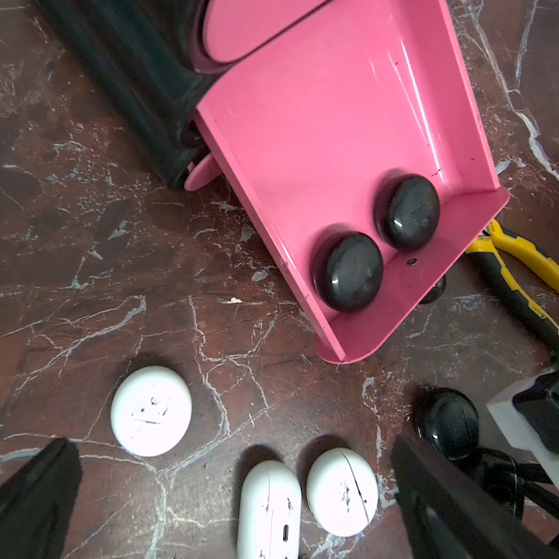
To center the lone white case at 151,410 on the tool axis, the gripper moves 5 centimeters left and 8 centimeters down.
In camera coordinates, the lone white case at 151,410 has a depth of 20 centimeters.
